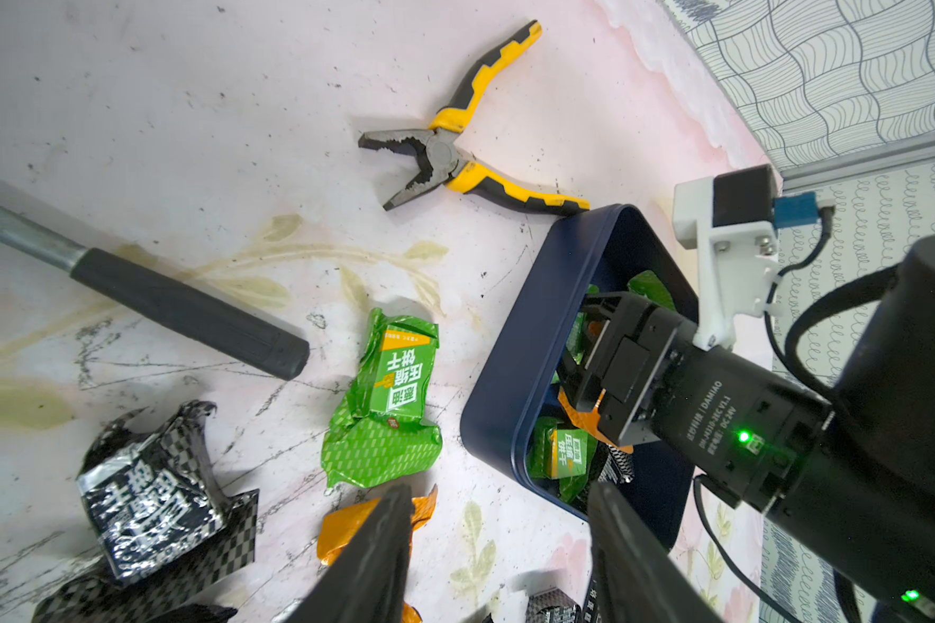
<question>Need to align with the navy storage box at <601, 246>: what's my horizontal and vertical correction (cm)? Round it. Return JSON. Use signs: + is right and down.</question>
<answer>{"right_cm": 6, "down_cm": -2}</answer>
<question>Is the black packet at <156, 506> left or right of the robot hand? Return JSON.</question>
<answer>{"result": "left"}</answer>
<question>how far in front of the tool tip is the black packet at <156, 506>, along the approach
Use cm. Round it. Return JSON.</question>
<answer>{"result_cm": 2}</answer>
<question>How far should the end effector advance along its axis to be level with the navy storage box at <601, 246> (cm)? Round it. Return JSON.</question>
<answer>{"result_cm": 15}</answer>
